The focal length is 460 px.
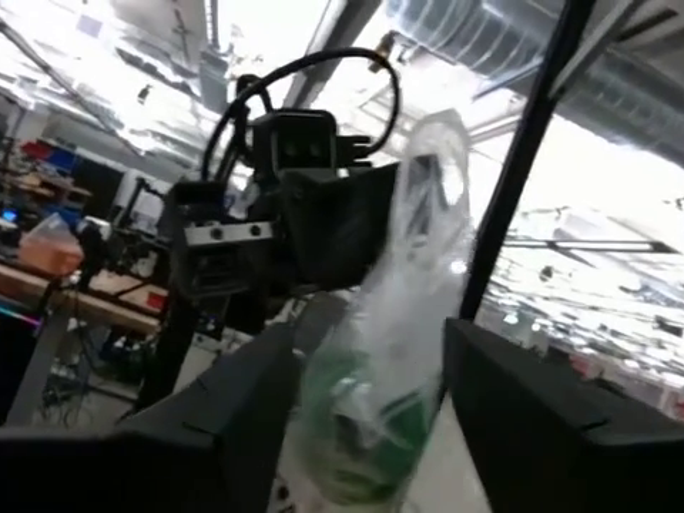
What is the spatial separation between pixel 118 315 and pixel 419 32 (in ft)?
6.94

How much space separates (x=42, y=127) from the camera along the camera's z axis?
460.8 cm

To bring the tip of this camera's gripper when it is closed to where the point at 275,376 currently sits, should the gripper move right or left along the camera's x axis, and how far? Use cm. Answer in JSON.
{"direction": "left", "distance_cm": 1.9}

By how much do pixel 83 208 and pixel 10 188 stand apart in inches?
28.29

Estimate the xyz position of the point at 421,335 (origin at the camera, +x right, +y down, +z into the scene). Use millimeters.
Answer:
(23, 23, 136)

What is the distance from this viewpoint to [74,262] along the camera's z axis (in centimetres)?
214.0

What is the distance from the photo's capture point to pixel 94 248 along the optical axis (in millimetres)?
2115

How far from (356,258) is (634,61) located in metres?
3.29

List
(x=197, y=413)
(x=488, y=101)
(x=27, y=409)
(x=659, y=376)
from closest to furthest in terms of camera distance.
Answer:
1. (x=197, y=413)
2. (x=27, y=409)
3. (x=488, y=101)
4. (x=659, y=376)

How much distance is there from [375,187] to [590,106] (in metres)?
3.18

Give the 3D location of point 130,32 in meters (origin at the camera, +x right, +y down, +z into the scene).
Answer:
(-1.994, -2.113, 4.277)

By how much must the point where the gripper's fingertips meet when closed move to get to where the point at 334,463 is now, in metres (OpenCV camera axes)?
(-0.009, 0.038, 0.018)

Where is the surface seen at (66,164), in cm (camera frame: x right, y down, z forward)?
(-281.1, -93.6, 460.6)

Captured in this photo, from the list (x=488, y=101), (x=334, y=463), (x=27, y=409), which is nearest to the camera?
(x=334, y=463)

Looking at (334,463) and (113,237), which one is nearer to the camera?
(334,463)

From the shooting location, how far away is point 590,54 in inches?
26.96

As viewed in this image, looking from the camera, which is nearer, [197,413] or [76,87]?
[197,413]

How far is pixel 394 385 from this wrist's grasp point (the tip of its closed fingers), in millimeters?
28

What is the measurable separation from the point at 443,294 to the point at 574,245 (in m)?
4.63

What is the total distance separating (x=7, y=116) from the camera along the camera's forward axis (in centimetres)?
456.5

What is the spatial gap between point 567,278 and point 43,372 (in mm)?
4299

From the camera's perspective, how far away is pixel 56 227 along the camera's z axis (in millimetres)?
2244

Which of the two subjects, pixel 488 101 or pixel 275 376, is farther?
pixel 488 101

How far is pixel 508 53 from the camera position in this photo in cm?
265.2

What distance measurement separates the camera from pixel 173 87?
181.99 inches

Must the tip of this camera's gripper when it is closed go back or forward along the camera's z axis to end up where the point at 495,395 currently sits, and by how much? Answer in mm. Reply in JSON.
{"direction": "back", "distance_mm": 29}

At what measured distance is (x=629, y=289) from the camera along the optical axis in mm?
4378
